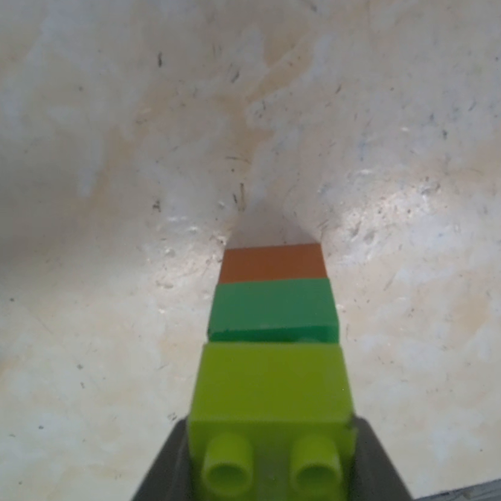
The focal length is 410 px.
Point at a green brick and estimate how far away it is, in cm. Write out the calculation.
Pixel: (285, 311)
Endpoints: (211, 309), (336, 311)
Size in the image = √((336 - 211)² + (311 - 309)²) = 125 px
Physical size ≈ 3.0 cm
Depth = focal length · physical size / size in the image = 410 · 3.0 / 125 = 9.8 cm
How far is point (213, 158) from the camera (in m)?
0.123
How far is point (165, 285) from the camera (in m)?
0.138
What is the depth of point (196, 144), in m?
0.122
